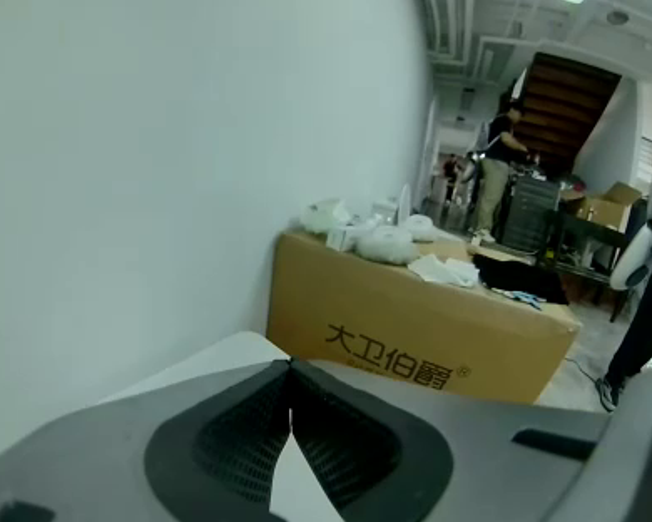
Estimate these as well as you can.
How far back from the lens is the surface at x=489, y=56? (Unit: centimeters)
Estimated at 239.2 centimetres.

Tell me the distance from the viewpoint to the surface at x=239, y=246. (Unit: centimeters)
I'd estimate 59.9 centimetres.

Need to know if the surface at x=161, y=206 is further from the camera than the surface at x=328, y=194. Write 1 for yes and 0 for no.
0

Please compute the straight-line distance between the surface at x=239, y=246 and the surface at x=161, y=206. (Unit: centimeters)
24.5 centimetres

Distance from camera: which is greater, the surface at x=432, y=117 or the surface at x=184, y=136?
The surface at x=432, y=117 is deeper.

